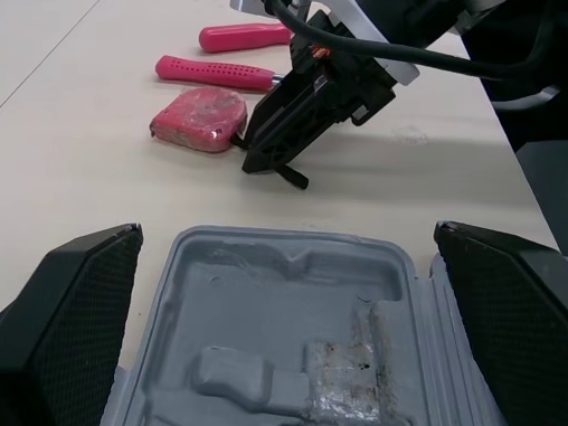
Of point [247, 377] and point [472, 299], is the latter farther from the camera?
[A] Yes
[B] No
[B]

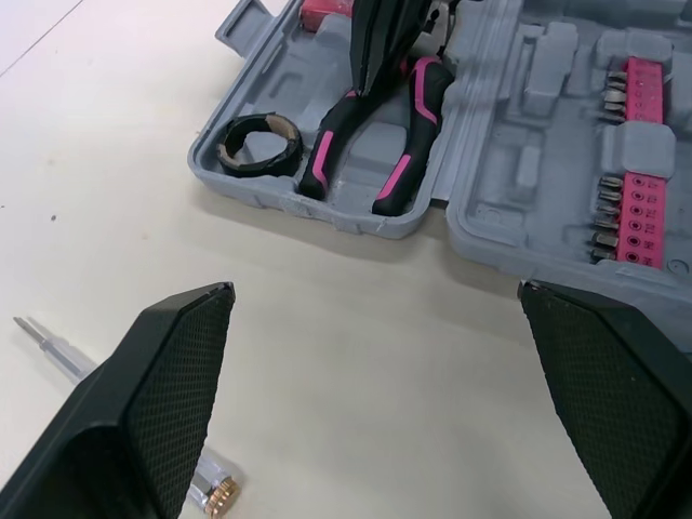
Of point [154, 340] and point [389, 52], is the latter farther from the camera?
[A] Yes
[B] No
[A]

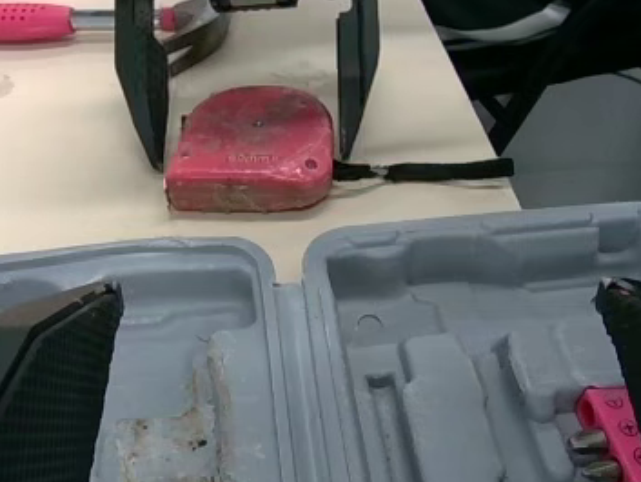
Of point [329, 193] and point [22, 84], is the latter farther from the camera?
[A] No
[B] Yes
[B]

